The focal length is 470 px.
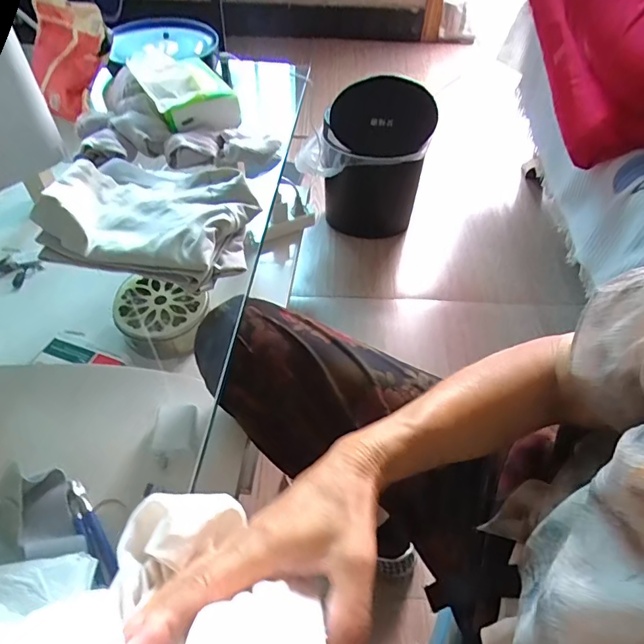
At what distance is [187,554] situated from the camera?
30.1 cm

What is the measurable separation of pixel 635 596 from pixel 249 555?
19.0 centimetres

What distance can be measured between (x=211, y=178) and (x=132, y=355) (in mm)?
320

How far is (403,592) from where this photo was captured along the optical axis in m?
0.712

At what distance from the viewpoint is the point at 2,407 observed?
58.5 centimetres

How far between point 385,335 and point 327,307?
0.152 meters

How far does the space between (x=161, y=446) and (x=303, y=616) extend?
0.335m

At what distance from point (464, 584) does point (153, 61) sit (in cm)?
77.7

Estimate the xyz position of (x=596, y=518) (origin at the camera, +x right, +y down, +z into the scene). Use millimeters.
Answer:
(157, 112, 266)

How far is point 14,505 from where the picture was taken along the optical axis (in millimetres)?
492

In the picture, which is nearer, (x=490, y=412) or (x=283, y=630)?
(x=283, y=630)

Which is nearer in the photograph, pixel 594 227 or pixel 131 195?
pixel 131 195

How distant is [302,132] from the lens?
155.6cm

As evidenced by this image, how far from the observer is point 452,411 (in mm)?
345

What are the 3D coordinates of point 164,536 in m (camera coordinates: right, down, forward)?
(-0.099, 0.136, 0.298)

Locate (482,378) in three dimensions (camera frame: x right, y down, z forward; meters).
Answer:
(0.128, 0.045, 0.370)

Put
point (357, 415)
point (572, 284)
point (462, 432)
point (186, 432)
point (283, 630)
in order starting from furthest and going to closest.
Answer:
point (572, 284), point (186, 432), point (357, 415), point (462, 432), point (283, 630)

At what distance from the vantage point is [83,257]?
49.5 cm

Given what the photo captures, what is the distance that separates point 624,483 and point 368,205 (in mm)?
1040

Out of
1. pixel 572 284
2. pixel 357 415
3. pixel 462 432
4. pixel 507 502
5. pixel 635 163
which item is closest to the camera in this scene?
pixel 462 432

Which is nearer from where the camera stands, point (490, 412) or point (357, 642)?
point (357, 642)

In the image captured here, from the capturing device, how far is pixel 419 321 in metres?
1.084

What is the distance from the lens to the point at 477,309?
109.2 centimetres
